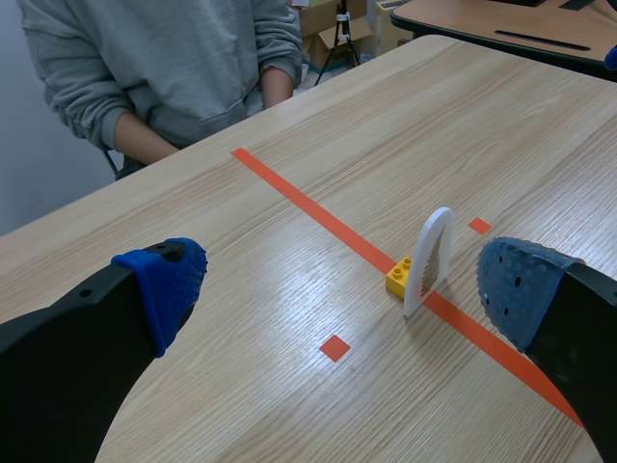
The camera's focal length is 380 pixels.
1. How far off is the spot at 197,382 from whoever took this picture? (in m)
approximately 0.311 metres
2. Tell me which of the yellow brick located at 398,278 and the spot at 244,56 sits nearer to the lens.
the yellow brick located at 398,278
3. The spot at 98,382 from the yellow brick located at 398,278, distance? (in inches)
approximately 11.8 inches
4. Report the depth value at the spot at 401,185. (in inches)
approximately 17.7 inches
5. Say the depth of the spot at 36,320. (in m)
approximately 0.064 metres
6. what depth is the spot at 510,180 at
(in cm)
approximately 44.3 centimetres
